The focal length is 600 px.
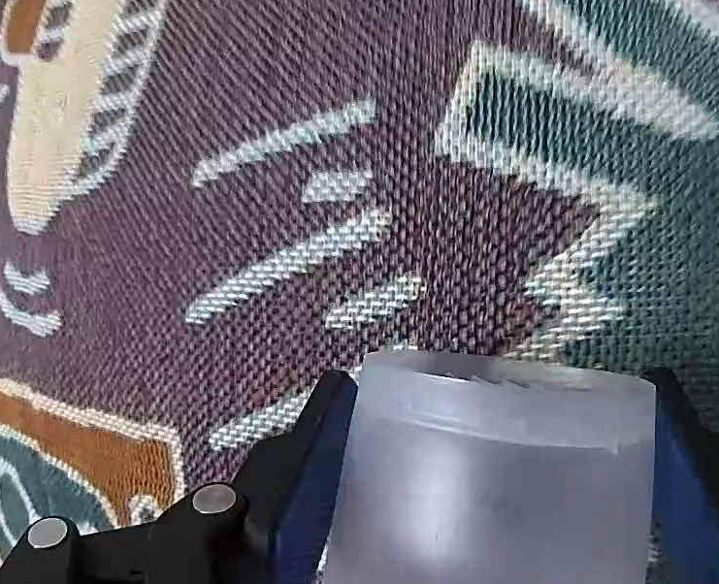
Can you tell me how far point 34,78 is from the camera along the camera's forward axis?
24.1 cm

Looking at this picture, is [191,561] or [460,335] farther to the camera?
[460,335]

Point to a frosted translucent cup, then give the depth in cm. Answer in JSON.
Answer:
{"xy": [484, 570], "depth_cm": 9.1}

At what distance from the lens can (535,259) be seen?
0.14 metres

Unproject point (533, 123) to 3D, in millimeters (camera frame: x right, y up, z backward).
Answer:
(41, 41, -136)

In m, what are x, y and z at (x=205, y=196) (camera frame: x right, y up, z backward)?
(-0.050, 0.029, -0.184)

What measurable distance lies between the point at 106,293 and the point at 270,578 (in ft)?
0.52

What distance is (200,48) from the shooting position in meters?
0.19

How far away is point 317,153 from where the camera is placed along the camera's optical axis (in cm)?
16.4

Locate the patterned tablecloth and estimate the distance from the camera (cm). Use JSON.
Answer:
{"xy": [580, 145], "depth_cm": 13.1}

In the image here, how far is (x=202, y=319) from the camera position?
18.4 centimetres

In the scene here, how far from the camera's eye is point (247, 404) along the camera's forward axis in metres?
0.18

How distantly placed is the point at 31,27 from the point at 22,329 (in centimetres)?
14.4

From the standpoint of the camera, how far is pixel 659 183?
0.400 ft

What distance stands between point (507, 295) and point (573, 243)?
0.066ft

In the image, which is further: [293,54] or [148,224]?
[148,224]

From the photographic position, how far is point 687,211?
4.69 inches

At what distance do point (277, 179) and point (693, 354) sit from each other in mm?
121

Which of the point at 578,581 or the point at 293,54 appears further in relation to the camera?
the point at 293,54
